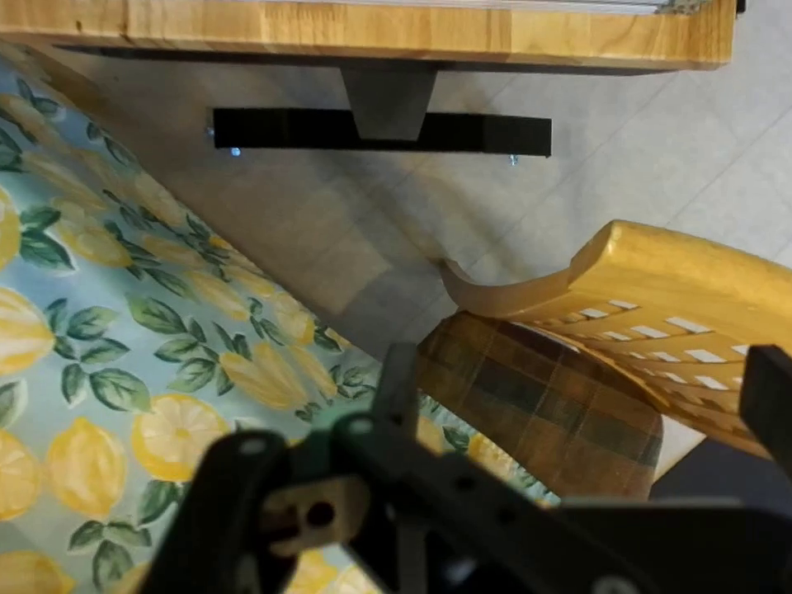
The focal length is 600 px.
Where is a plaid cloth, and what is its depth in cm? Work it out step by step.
Pixel: (544, 398)
Opposite edges: (443, 321), (651, 482)
Span in the image = √((651 - 443)² + (482 - 321)²) = 263 px
Physical span ≈ 40.0 cm
Distance from the camera = focal length × physical span / span in the image = 600 × 40.0 / 263 = 91.3 cm
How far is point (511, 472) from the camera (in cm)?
86.1
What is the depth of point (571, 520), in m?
0.09
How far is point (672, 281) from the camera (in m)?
0.36
